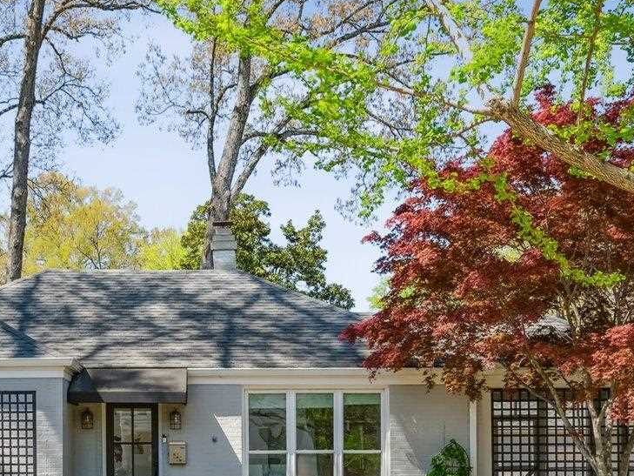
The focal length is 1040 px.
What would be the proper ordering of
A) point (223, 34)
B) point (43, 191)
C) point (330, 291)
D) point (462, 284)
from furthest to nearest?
1. point (330, 291)
2. point (43, 191)
3. point (462, 284)
4. point (223, 34)

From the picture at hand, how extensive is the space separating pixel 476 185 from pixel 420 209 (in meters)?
5.28

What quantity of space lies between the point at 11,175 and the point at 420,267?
47.3 feet

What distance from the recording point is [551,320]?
1613 cm

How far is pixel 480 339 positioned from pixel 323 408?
9.15 feet

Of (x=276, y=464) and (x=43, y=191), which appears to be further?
(x=43, y=191)

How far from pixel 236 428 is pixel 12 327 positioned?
3.89m

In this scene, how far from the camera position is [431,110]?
26.0ft

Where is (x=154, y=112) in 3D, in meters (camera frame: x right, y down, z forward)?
(-4.27, -3.27, 27.22)

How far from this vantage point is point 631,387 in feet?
41.3

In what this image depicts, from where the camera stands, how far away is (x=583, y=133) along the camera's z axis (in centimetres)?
804

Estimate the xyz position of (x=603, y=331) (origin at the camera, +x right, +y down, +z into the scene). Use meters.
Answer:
(3.47, 1.19, 13.70)

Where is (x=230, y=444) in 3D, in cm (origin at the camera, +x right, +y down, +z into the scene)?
(-129, 305, 1528)

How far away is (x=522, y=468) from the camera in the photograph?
52.1 feet

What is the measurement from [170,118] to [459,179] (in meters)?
19.6

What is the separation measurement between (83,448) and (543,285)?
708cm

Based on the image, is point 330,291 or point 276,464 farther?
point 330,291

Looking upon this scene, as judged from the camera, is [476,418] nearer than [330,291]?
Yes

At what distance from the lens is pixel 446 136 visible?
26.4 feet

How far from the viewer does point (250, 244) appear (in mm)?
33520

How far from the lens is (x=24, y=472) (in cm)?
1423

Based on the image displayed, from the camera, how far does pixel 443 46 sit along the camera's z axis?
27.5 ft

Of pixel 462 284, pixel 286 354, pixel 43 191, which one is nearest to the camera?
pixel 462 284
